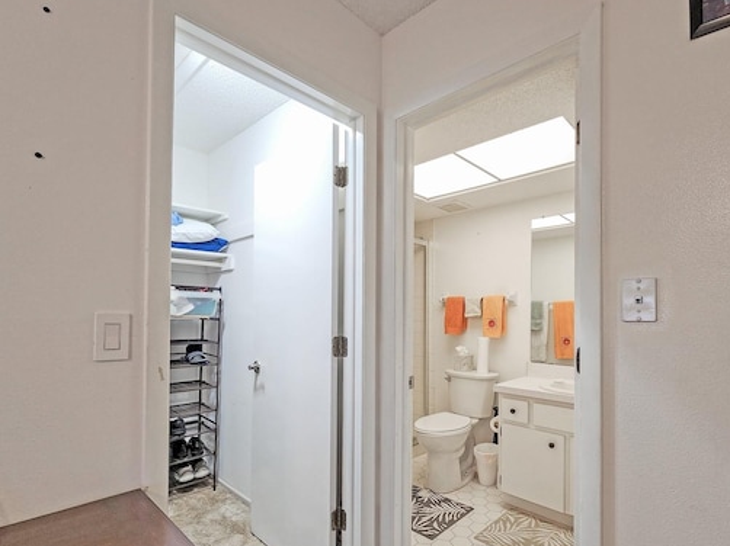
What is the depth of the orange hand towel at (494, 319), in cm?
322.7
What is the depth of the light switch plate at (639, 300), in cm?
105.8
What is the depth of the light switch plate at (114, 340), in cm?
97.8
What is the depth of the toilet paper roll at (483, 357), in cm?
321.7
